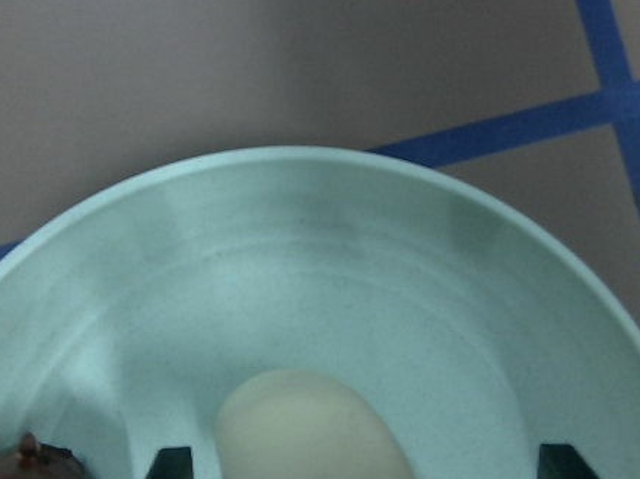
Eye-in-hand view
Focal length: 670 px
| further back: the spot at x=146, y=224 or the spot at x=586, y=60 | spot at x=586, y=60 |
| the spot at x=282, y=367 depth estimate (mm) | 182 |
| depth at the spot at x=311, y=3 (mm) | 190 |
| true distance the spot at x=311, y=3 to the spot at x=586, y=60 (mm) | 81 |
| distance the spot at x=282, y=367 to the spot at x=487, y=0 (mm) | 119 |
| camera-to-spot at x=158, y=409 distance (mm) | 179 |
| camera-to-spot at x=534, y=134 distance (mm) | 193 |
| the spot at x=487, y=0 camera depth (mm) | 193 |
